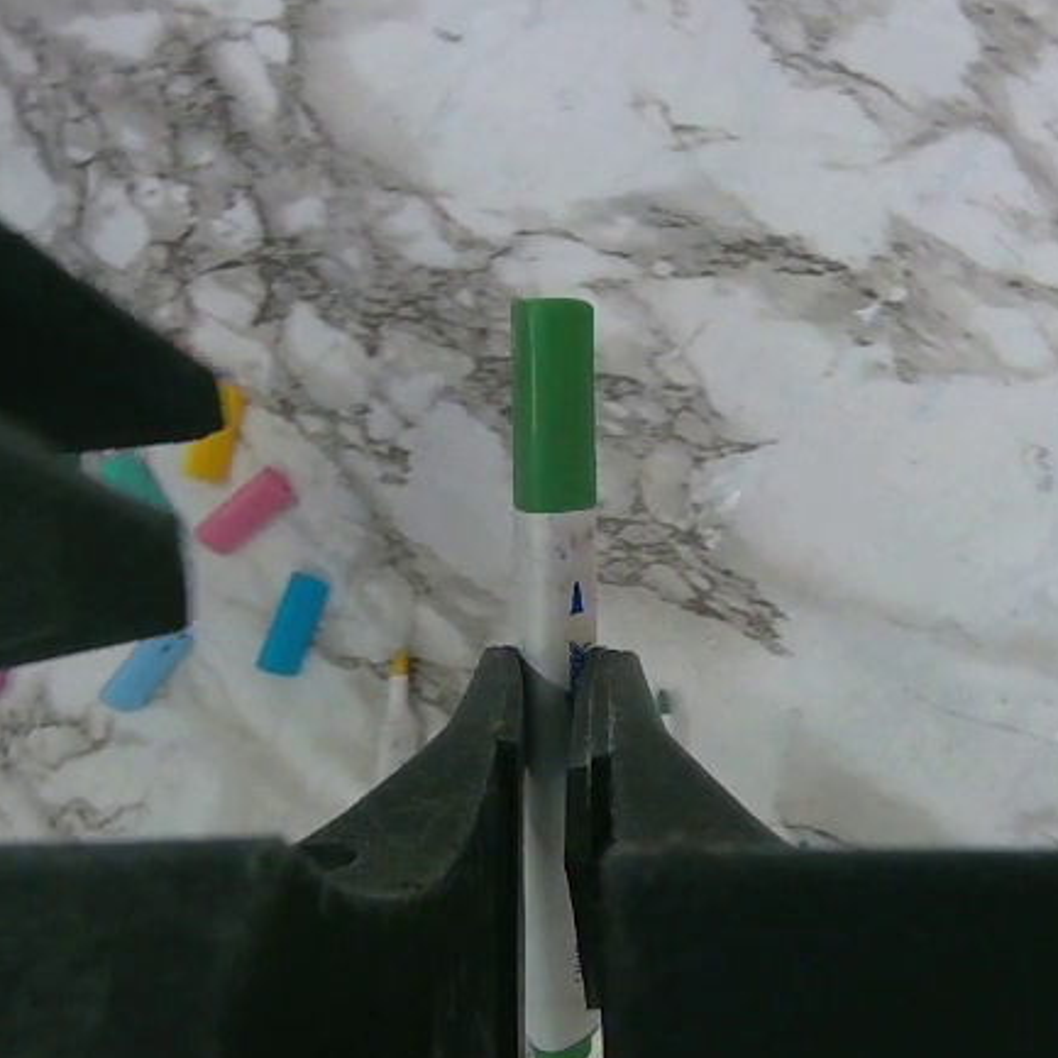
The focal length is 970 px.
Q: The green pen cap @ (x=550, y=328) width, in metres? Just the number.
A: 0.011
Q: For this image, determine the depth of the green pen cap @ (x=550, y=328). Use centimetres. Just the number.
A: 13.6
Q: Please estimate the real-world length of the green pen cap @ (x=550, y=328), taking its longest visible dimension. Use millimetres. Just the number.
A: 30
